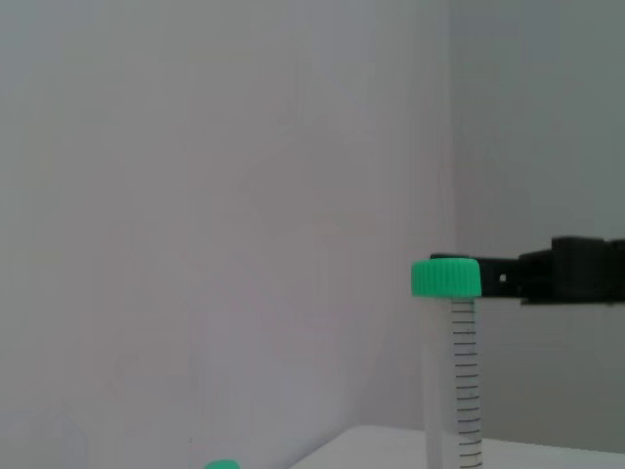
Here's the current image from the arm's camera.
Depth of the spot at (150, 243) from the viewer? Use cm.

47.3 cm.

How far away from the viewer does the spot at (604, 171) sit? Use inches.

34.7 in.

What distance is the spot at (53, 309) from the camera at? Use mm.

402 mm.

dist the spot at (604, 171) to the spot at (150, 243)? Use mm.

702 mm.

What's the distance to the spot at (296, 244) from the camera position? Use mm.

642 mm.

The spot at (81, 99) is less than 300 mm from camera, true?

No.

